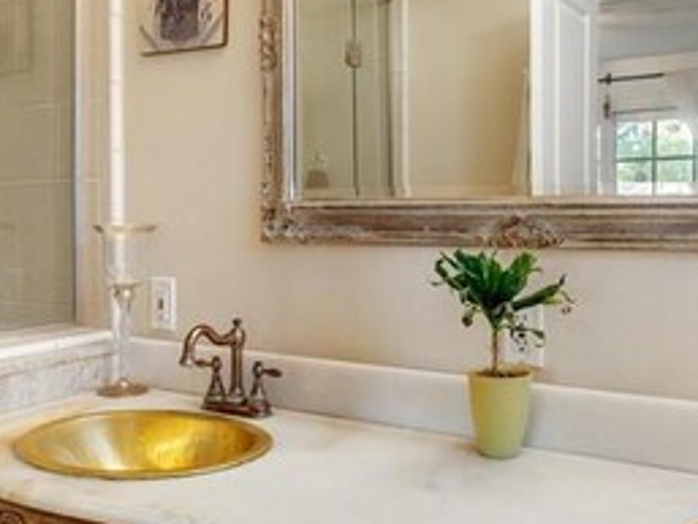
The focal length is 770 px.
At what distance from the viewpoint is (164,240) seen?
1.76m

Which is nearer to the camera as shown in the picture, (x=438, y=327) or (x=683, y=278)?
(x=683, y=278)

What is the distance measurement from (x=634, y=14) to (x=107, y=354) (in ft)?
4.19

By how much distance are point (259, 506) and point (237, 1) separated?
1.04m

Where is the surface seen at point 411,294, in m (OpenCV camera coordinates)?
(0.12, 0.05, 1.41)

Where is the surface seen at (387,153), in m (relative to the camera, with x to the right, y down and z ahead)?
(0.07, -0.21, 1.43)

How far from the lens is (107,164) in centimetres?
184

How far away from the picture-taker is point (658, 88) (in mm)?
1140

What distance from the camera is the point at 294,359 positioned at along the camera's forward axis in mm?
1526

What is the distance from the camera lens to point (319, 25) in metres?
1.50

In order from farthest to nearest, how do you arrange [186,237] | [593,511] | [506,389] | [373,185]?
[186,237] > [373,185] > [506,389] > [593,511]

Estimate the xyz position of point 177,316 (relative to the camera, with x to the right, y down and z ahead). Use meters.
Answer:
(-0.37, 0.11, 1.73)

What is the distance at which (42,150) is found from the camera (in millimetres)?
1886

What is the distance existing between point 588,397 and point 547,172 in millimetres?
366

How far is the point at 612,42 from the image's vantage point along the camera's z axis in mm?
1170

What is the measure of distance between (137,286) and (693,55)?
121 cm

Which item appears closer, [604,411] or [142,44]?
[604,411]

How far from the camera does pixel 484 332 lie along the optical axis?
1.34m

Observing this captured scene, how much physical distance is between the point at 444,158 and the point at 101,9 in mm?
987

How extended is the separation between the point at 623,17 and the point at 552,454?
2.28ft

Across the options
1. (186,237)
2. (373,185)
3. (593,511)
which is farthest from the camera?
(186,237)

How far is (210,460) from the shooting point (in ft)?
4.68

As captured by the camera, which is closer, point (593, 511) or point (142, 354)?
point (593, 511)
